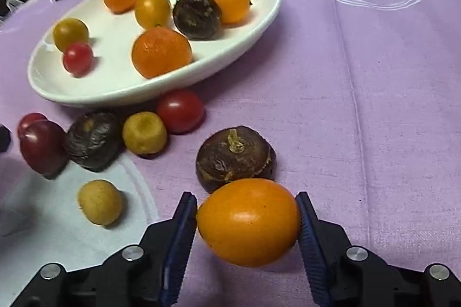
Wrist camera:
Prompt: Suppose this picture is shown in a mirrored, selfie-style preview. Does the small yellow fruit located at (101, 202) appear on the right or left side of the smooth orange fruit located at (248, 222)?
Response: Right.

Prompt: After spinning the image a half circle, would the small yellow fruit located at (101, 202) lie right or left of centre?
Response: Right.

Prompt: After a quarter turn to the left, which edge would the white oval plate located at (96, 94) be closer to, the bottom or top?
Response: Bottom.

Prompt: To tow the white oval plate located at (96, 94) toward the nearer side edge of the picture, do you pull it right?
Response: No.

